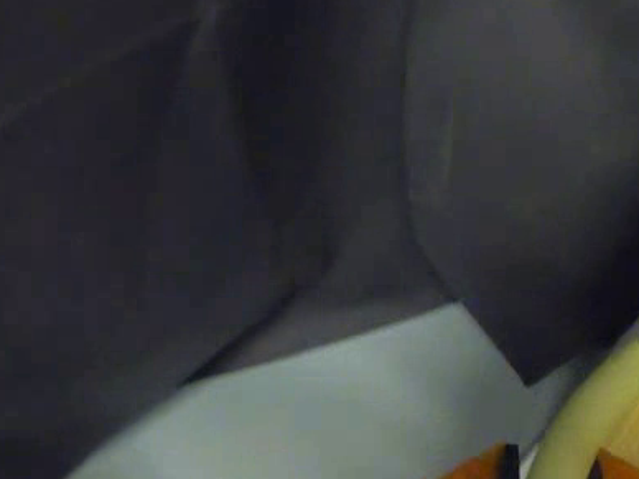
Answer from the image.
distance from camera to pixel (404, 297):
90.2 cm.
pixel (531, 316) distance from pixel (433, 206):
28.7 cm.
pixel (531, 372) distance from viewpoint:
86.1 cm.
